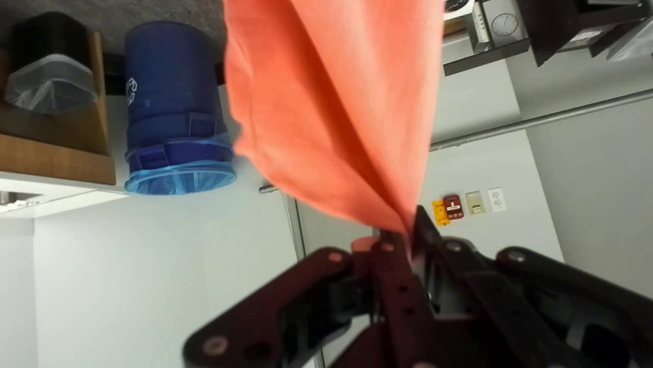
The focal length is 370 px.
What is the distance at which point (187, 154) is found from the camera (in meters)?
2.175

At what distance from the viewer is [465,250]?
0.410 feet

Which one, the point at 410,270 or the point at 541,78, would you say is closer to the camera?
the point at 410,270

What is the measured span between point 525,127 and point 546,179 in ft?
1.075

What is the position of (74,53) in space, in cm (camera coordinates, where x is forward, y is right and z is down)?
(207.6, -140.3, -72.6)

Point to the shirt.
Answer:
(332, 101)

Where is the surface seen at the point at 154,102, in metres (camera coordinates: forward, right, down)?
(2.167, -1.005, -0.474)

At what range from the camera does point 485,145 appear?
87.90 inches

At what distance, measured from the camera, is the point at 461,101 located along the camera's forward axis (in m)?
2.266

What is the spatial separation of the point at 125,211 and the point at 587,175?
2790mm

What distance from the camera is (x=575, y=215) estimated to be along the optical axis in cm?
213.2

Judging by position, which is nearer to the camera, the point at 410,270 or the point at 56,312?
the point at 410,270

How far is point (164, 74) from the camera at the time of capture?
2.182 m

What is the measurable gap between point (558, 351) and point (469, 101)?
238.7 centimetres

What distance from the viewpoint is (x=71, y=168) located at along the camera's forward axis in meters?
2.152

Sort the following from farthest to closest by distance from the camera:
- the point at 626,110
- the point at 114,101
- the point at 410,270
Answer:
1. the point at 114,101
2. the point at 626,110
3. the point at 410,270

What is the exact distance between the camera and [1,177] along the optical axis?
6.169 ft

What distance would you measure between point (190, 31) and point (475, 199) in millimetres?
2000
